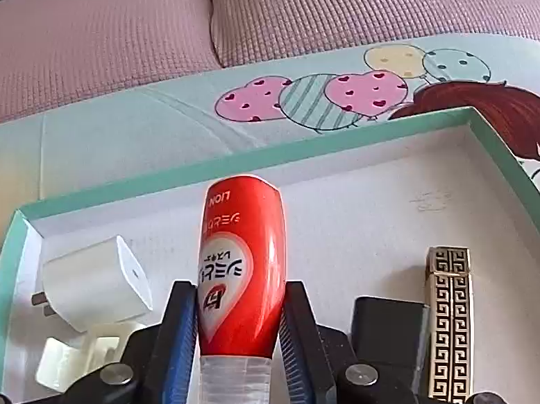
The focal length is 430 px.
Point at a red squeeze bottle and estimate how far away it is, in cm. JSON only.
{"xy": [242, 260], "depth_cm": 11.0}
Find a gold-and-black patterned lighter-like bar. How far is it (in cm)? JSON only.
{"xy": [450, 267], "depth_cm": 17.8}
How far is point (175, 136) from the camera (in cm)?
30.2
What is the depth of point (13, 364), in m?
0.19
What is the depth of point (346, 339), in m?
0.09
